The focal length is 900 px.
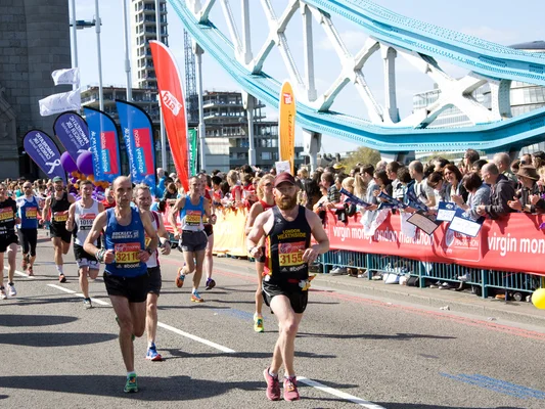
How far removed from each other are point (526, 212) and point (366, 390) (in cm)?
503

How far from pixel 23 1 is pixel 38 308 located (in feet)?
171

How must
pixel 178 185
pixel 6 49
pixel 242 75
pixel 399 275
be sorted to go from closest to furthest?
pixel 399 275 → pixel 178 185 → pixel 242 75 → pixel 6 49

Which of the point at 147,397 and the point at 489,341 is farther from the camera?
the point at 489,341

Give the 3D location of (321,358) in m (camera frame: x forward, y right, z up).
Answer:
(9.14, 0.50, -1.57)

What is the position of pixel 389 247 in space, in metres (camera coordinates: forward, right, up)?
(14.86, 1.94, -0.72)

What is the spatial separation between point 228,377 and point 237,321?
10.9ft

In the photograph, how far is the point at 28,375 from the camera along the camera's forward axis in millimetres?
8765

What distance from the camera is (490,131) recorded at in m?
33.8

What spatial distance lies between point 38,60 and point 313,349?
2190 inches

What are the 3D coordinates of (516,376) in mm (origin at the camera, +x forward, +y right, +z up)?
(8103, 2216, -1562)

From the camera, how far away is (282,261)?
7.48 metres

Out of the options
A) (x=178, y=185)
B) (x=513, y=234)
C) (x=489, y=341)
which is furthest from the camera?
(x=178, y=185)

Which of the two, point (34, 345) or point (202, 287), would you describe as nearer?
point (34, 345)

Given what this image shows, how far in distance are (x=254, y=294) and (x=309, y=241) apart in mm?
6994

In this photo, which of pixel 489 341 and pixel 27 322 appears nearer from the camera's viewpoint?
pixel 489 341

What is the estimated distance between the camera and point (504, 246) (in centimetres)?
1217

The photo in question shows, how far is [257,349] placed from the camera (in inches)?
382

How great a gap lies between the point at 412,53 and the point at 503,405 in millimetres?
32603

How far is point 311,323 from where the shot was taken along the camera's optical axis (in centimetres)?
1144

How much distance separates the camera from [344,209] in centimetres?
1616

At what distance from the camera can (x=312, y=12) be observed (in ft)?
146

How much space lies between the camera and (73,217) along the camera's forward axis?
14.0m
